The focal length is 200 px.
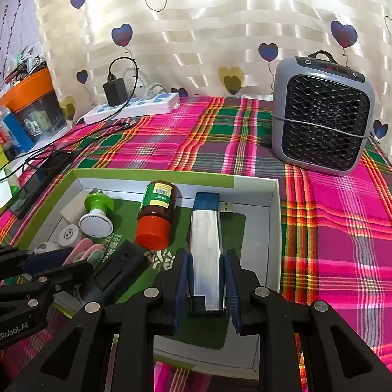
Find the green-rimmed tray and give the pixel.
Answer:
(274,234)

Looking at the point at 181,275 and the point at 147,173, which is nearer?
the point at 181,275

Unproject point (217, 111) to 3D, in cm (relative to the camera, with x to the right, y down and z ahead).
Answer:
(4.1, -16.8, 36.2)

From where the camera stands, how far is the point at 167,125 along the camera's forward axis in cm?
33.3

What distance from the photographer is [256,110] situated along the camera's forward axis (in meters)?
0.352

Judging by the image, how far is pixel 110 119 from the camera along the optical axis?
415mm

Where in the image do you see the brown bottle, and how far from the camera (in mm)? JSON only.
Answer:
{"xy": [157, 214], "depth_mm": 151}

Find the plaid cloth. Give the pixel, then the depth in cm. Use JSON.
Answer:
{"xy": [348, 230], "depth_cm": 14.5}

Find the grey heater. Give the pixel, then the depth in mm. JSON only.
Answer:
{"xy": [321, 116], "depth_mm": 157}

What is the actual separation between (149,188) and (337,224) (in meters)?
0.180

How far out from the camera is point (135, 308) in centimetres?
6.4

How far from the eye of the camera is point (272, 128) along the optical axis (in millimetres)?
203

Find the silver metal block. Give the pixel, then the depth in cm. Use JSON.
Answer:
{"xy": [207, 253], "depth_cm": 11.7}

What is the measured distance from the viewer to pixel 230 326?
0.110 metres

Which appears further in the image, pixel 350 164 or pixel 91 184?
pixel 91 184

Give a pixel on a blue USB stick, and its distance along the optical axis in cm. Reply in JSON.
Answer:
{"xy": [207, 201], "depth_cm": 17.1}

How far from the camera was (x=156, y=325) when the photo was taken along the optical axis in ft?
0.207

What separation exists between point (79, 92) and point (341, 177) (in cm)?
65.4

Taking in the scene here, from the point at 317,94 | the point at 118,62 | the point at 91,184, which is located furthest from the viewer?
the point at 118,62

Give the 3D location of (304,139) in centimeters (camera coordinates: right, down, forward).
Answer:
(11.5, -6.2, 18.1)

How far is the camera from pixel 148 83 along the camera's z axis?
0.442m

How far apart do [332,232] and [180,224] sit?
14.3cm

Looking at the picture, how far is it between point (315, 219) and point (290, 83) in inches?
5.30
